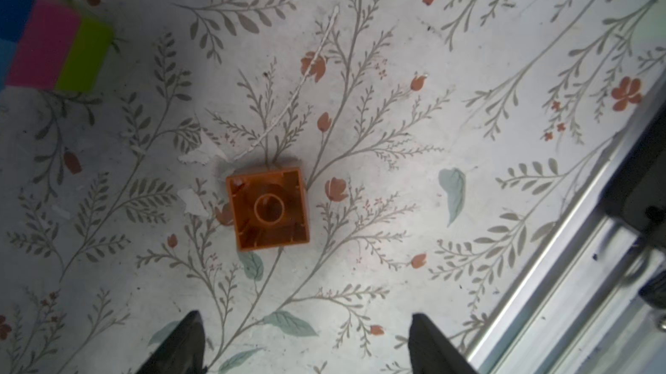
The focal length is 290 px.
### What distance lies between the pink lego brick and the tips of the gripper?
Around 0.139 m

